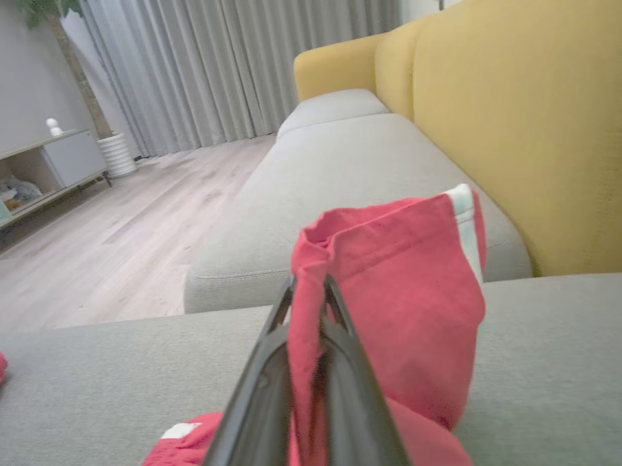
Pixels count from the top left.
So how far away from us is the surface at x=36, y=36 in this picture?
8.5 feet, roughly.
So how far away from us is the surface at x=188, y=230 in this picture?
5.1 feet, roughly.
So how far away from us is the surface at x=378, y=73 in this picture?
7.2 feet, roughly.
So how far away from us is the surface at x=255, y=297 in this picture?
1.6 feet, roughly.
